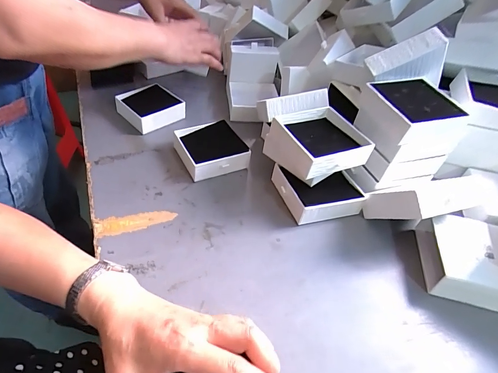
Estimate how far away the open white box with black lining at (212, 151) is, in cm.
48.0
